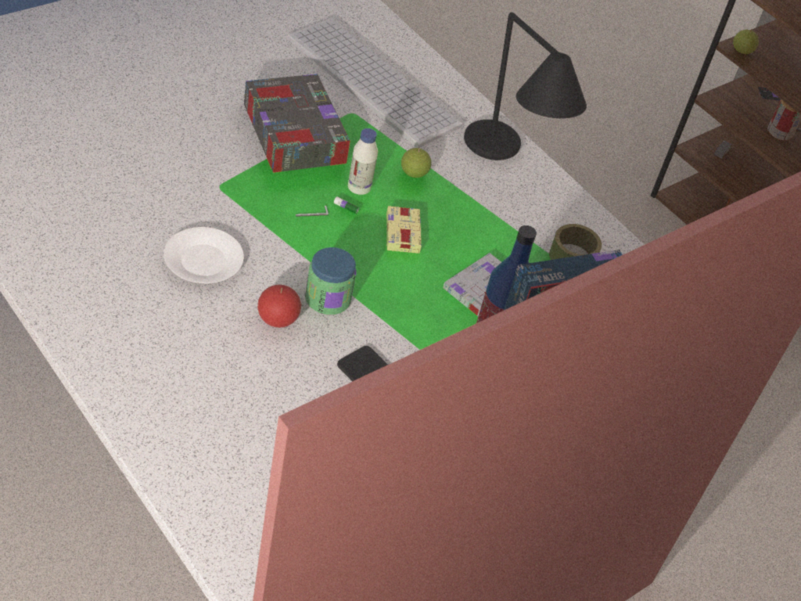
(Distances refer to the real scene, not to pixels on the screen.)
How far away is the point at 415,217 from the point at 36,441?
1.122m

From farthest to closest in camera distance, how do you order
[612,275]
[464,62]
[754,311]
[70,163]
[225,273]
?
[464,62] > [70,163] > [225,273] > [754,311] > [612,275]

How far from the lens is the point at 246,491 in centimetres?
202.2

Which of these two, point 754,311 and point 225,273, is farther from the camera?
point 225,273

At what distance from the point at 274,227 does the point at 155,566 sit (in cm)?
86.7

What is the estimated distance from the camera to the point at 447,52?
4277mm

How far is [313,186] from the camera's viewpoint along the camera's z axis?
2.528 m

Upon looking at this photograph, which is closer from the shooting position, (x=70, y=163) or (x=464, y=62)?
(x=70, y=163)

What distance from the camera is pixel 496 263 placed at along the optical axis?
2439mm

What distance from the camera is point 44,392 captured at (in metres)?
3.077

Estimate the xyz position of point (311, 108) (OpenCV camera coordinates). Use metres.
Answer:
(-0.180, -0.390, 2.594)

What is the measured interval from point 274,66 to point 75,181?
55.5 cm

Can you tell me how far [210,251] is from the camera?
2.359 metres

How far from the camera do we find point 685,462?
2466 mm

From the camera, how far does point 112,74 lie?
266.7 centimetres

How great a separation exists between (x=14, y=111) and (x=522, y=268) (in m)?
1.132

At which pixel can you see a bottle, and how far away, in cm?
[363, 163], 247.5 cm

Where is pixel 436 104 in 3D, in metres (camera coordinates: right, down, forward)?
(0.078, -0.421, 2.746)
